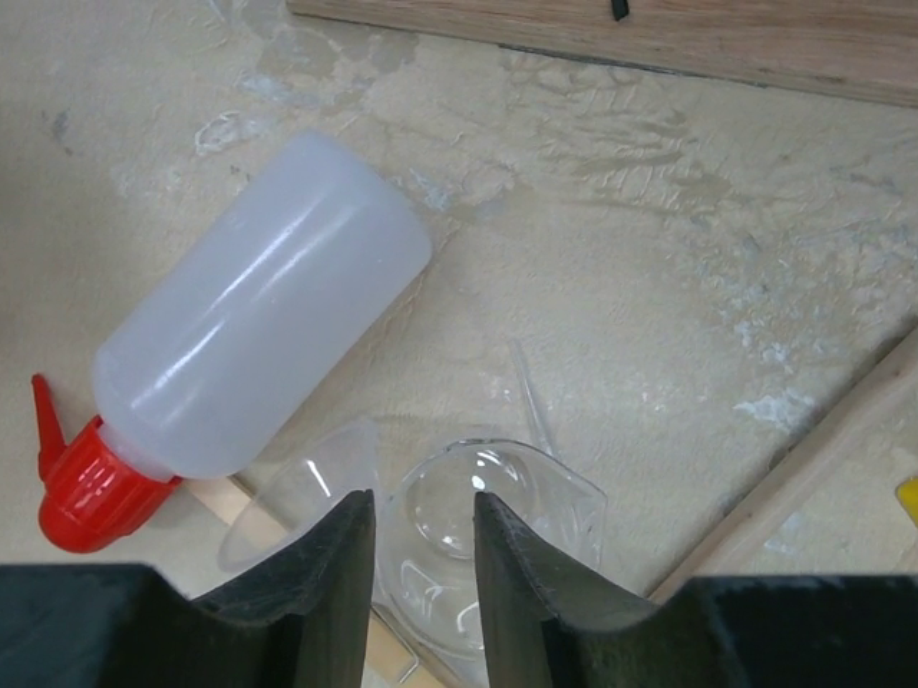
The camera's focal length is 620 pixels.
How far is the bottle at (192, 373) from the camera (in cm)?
18.9
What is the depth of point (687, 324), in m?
0.231
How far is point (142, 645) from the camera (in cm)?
3.9
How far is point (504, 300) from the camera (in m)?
0.231
